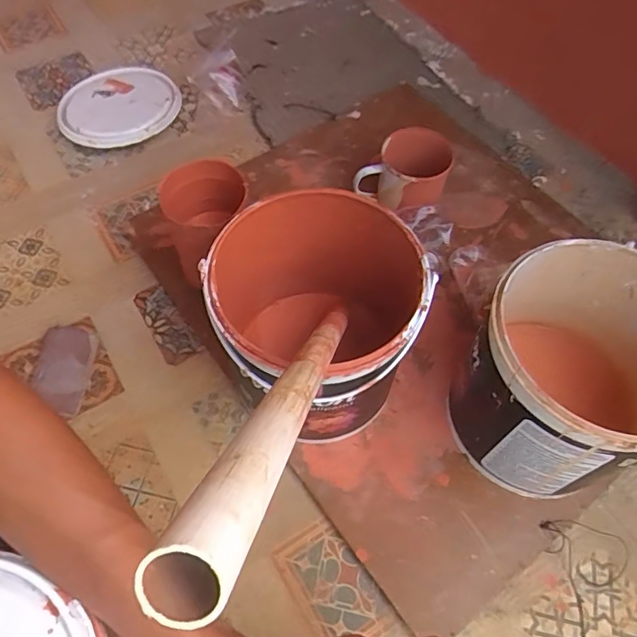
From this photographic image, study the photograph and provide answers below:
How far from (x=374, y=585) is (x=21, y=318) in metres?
0.485

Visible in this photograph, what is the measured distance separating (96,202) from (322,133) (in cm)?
32.9

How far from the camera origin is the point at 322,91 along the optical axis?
2.688ft

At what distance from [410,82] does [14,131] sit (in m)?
0.605

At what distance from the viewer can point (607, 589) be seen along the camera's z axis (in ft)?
1.563

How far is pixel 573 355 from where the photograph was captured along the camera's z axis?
0.540 meters

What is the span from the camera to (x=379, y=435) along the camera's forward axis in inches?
21.16

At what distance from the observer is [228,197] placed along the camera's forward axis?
1.744ft

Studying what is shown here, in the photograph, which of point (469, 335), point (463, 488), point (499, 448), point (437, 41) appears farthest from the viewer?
point (437, 41)

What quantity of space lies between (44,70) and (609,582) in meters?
0.996

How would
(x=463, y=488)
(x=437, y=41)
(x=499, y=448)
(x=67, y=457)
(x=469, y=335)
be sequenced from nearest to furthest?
(x=67, y=457), (x=499, y=448), (x=463, y=488), (x=469, y=335), (x=437, y=41)

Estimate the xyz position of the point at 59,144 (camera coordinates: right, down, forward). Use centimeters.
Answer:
(-36.9, -24.8, 74.1)

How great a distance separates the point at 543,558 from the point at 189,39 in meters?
0.890

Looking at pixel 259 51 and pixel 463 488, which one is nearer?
pixel 463 488

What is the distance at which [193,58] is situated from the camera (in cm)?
81.4

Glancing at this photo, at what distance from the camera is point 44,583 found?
301mm

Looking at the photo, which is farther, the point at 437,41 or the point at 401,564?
the point at 437,41

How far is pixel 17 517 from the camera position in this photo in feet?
0.950

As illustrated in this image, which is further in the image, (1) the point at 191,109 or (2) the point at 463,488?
(1) the point at 191,109

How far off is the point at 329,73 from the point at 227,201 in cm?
43.7

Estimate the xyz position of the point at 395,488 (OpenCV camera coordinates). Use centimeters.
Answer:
(7.6, 16.7, 51.2)

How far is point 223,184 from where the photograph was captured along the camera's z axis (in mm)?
528

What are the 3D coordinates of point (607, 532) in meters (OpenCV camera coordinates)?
(0.276, 0.205, 0.498)
